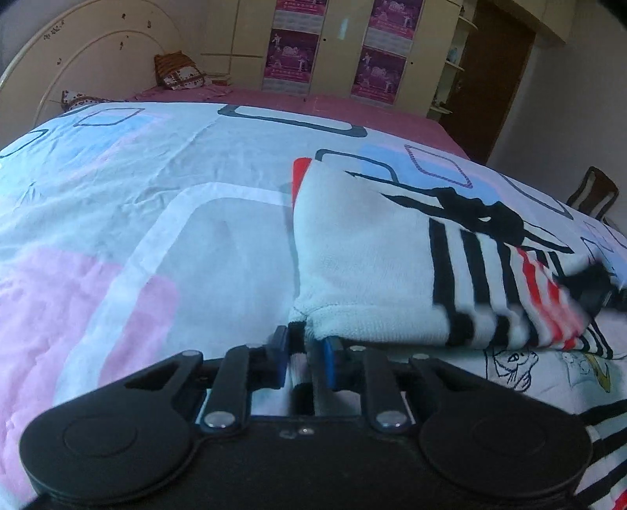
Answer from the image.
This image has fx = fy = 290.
> At what distance from the camera does the bed at [157, 196] appear (inches)? Say it as you would aloud.
nine inches
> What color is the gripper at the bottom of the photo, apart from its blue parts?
The gripper is mostly black.
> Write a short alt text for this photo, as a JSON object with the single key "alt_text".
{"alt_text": "A gripper in front of a folded striped garment on a patterned sheet in a bedroom."}
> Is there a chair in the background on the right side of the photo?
Yes, the back of a chair is visible on the right.
